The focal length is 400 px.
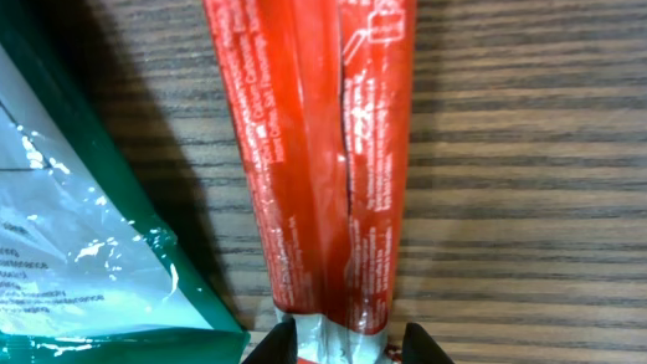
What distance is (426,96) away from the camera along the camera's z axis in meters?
0.066

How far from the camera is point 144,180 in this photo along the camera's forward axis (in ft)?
0.289

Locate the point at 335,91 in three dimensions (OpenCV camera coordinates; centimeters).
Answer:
(0.2, -1.4, 6.3)

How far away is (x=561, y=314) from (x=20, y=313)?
13.6 centimetres

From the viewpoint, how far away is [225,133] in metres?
0.077

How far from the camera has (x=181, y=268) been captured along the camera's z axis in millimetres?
91

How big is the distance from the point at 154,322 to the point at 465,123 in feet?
0.304

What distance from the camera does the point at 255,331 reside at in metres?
0.116

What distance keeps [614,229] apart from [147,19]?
0.302 ft

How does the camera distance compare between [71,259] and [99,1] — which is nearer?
[99,1]

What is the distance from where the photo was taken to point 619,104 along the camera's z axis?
61 millimetres

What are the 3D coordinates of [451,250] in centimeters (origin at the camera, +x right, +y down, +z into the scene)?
(2.8, 1.5, 8.4)

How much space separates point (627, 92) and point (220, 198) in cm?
7.6

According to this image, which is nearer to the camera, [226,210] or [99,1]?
[99,1]

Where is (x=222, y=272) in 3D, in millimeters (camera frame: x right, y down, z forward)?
(-25, 23, 102)

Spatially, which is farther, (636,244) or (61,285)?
(61,285)

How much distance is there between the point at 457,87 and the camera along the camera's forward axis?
0.209 feet

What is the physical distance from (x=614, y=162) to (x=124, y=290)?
10.5 cm

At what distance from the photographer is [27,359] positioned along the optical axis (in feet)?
0.405

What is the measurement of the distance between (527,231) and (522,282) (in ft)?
0.050

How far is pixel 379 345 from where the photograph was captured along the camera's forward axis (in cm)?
10.0
